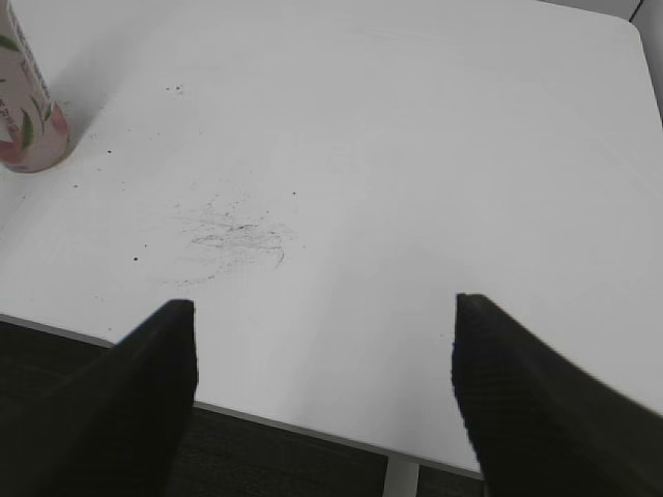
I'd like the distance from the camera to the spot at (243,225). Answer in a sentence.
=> Along the camera's viewing axis, the spot at (243,225) is 41.8 cm out.
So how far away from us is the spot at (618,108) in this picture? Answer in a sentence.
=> The spot at (618,108) has a depth from the camera of 55.4 cm.
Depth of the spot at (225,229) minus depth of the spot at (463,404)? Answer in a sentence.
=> The depth of the spot at (225,229) exceeds that of the spot at (463,404) by 29.9 cm.
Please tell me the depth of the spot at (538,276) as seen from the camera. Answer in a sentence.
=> Looking through the camera, the spot at (538,276) is about 41.5 cm away.
